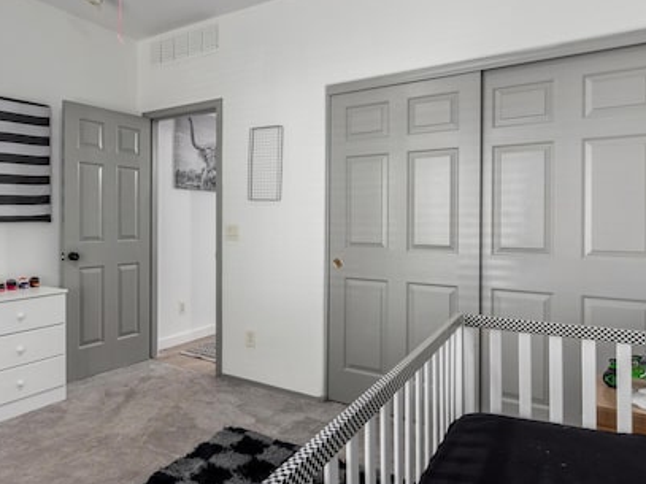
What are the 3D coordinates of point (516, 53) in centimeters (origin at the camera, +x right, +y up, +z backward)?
(96, 95, -252)

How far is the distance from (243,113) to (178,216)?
4.51 ft

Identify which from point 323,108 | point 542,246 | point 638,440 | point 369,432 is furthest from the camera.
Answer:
point 323,108

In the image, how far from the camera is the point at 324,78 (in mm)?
3038

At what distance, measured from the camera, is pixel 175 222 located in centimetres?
424

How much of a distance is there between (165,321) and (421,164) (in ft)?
8.60

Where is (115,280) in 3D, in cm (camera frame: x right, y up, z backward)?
(-158, -29, -357)

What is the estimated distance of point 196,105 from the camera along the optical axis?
11.6 feet

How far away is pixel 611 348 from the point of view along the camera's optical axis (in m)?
2.42

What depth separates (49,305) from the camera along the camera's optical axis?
2877 mm

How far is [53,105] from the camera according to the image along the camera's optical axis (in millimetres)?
3220

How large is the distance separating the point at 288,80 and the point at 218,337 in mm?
1880

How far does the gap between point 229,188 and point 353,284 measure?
45.2 inches

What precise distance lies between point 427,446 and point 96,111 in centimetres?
305

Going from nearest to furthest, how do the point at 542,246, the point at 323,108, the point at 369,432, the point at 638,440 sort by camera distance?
1. the point at 369,432
2. the point at 638,440
3. the point at 542,246
4. the point at 323,108

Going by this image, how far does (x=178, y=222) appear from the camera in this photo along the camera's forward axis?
4275 mm

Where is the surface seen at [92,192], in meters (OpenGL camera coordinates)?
(-1.67, 0.36, -3.36)

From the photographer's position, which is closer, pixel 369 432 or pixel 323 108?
pixel 369 432

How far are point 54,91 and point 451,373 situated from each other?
3.14 metres

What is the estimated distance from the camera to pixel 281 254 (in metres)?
3.26

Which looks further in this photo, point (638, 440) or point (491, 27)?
point (491, 27)

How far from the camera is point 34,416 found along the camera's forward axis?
272 cm

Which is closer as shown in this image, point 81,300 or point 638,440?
point 638,440
